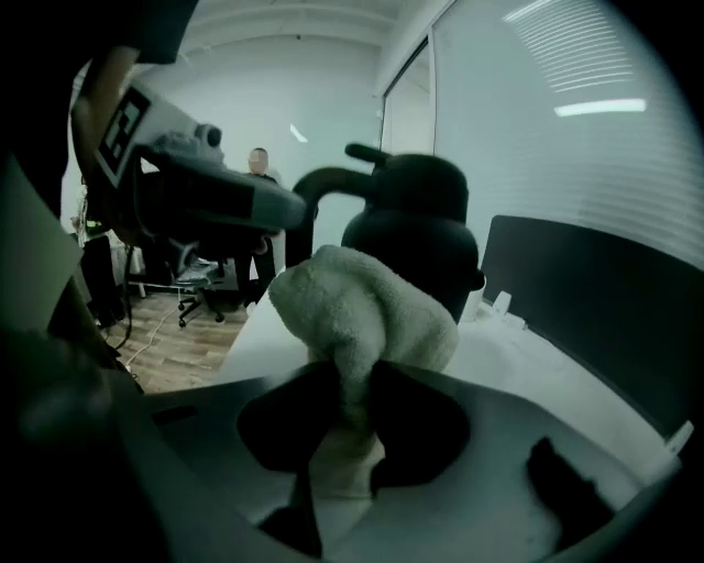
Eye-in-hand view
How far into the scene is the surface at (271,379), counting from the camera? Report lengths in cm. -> 6.0 cm
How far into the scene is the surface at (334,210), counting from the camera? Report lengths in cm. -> 149.9 cm
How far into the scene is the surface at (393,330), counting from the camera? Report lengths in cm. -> 9.8 cm
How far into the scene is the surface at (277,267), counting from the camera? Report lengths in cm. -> 158.7 cm
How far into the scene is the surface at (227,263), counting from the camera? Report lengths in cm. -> 148.3 cm
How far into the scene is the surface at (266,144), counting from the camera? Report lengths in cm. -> 119.5 cm
